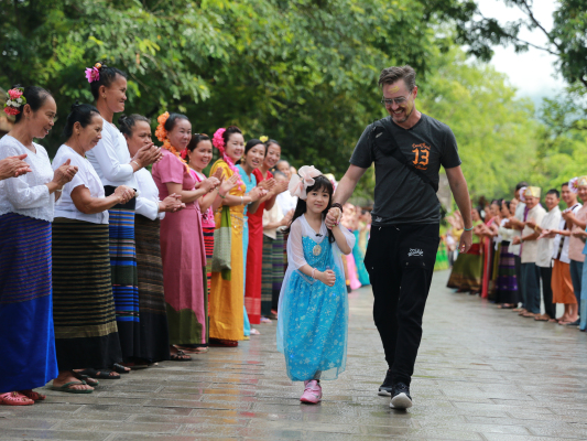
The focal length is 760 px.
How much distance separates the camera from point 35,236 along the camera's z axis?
16.4 ft

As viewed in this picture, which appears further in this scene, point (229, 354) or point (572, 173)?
point (572, 173)

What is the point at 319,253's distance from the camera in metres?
5.49

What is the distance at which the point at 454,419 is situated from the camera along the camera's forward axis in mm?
4776

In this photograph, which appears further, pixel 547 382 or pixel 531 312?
pixel 531 312

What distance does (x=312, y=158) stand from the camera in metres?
20.7

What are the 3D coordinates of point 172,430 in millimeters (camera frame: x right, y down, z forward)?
(-676, 1171, 4279)

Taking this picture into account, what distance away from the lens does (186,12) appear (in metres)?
14.4

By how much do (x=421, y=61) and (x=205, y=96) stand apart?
778 centimetres

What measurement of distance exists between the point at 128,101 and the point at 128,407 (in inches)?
456

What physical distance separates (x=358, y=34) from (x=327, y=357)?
517 inches

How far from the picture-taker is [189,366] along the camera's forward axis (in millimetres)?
6728

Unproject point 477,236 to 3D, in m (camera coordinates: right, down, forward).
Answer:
(4.65, 0.40, 19.23)

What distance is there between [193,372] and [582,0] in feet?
39.5

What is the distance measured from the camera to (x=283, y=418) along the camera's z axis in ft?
15.4

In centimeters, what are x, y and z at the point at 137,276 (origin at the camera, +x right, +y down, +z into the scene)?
(-130, 46, 640)

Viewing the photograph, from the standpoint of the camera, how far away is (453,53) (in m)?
48.7

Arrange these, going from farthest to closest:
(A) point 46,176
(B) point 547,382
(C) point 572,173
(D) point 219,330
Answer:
(C) point 572,173, (D) point 219,330, (B) point 547,382, (A) point 46,176

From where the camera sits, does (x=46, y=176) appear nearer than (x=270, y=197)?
Yes

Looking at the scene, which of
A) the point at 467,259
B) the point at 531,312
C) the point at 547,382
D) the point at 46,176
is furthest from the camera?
the point at 467,259

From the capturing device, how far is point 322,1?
57.2ft

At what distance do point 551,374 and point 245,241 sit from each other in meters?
3.73

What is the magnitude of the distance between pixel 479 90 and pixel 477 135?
319cm
